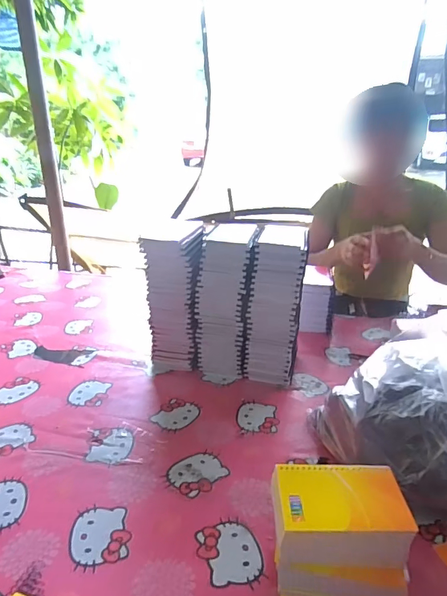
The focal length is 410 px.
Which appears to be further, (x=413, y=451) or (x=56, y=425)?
(x=56, y=425)

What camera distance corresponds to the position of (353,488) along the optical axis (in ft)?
1.472

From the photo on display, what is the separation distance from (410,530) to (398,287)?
41.55 inches

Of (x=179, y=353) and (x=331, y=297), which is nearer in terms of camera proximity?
(x=179, y=353)

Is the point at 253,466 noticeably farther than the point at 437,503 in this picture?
Yes

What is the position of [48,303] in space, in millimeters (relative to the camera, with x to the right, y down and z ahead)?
(-495, 15, 1167)

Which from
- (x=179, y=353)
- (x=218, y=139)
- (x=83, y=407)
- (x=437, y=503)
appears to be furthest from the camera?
(x=218, y=139)

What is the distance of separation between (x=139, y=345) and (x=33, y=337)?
258mm

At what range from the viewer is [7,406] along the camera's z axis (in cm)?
75.6

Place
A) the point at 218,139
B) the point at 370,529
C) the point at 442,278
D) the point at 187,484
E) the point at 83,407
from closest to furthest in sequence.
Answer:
the point at 370,529
the point at 187,484
the point at 83,407
the point at 442,278
the point at 218,139

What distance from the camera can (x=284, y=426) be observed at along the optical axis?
71.3 centimetres

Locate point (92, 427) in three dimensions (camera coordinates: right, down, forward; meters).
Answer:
(-0.222, 0.219, 0.700)

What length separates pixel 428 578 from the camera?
482 millimetres

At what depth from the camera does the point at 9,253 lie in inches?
86.54

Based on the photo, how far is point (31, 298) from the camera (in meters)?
1.195

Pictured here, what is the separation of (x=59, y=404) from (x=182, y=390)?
0.226 m

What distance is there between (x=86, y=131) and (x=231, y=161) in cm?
84.5

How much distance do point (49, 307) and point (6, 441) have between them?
52.8cm

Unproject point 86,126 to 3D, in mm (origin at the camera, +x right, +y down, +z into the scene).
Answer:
(-702, -880, 2119)

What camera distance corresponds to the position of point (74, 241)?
218.6 centimetres

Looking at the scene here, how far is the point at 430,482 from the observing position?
508mm

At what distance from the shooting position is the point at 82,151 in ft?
8.292
